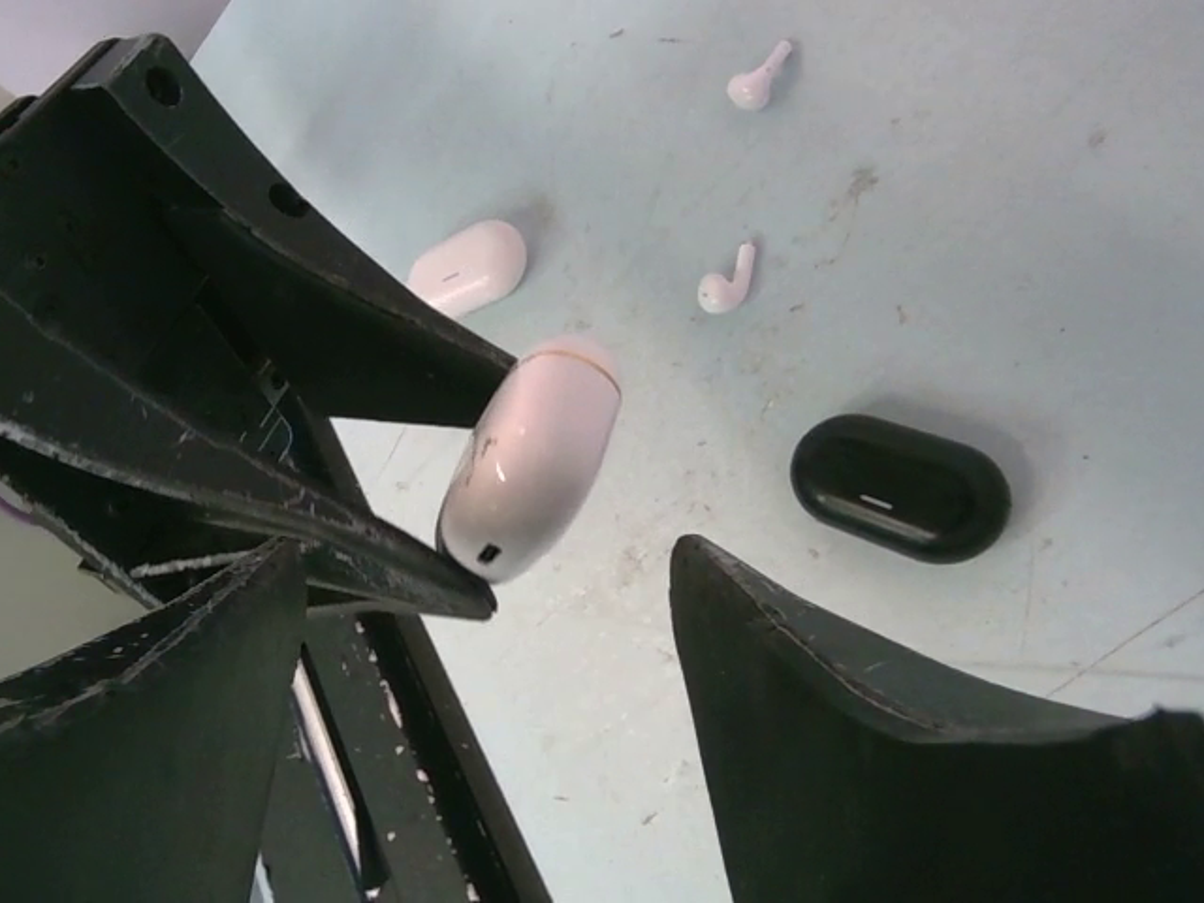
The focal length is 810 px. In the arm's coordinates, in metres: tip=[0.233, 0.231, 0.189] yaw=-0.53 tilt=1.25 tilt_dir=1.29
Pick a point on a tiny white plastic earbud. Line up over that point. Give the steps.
Tiny white plastic earbud: at (723, 292)
Spot straight below the gripper: (484, 550)
Gap right in the image ≈ -0.010 m, after correcting for the viewing angle (in raw pixels, the point is right of the landing spot)
Gap up in the image ≈ 0.123 m
Image right, in the arm's axes = (cos(yaw), sin(yaw)) = (cos(-0.53), sin(-0.53)) = (0.863, -0.506)
Image up, in the arm's axes = (-sin(yaw), cos(yaw)) = (0.506, 0.863)
Move = gap right × image right + gap up × image up = -0.010 × (0.863, -0.506) + 0.123 × (0.506, 0.863) = (0.054, 0.111) m
Target = tip + move = (0.233, 0.231) + (0.054, 0.111) = (0.287, 0.342) m
Distance to move = √(0.054² + 0.111²) = 0.123 m
Lined up to begin with (within 0.02 m)? 0.123 ≥ 0.02, so no
